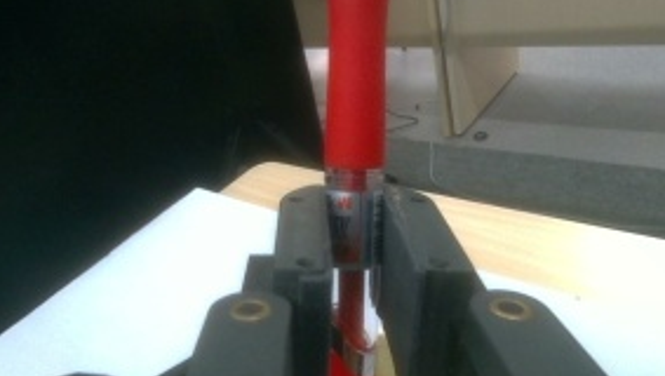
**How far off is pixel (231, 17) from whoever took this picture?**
104cm

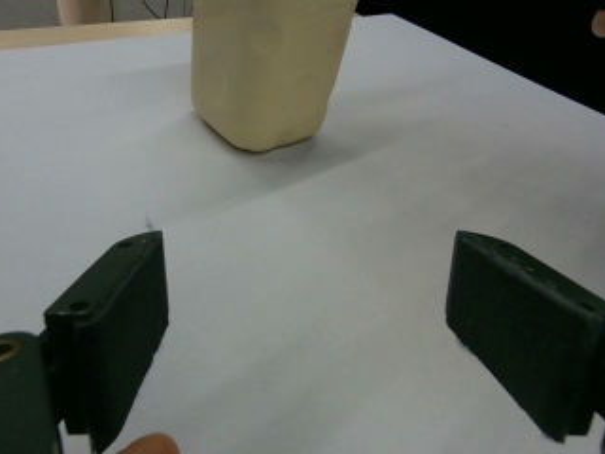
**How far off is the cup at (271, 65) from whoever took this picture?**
24cm

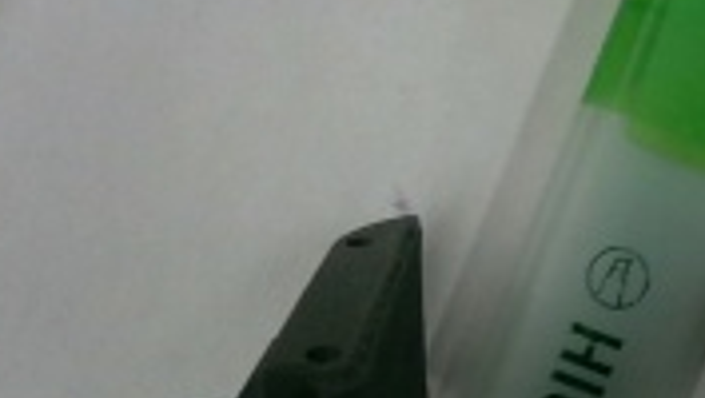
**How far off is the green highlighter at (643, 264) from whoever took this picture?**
10cm

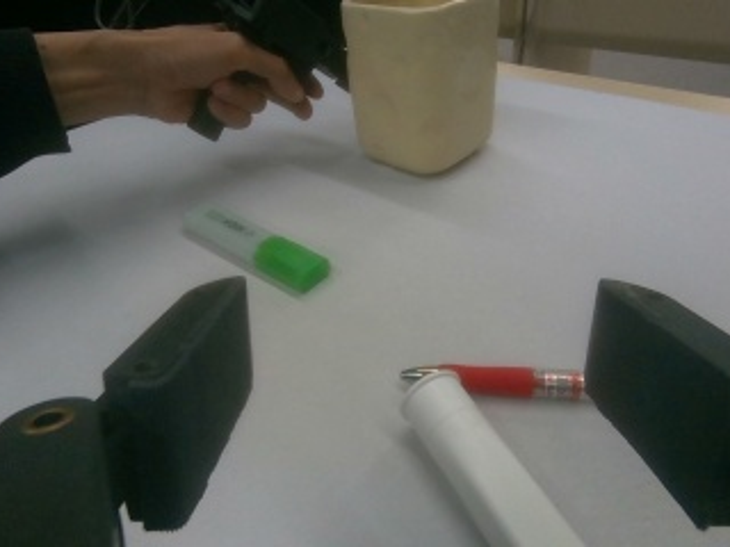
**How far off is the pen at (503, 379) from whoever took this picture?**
20cm

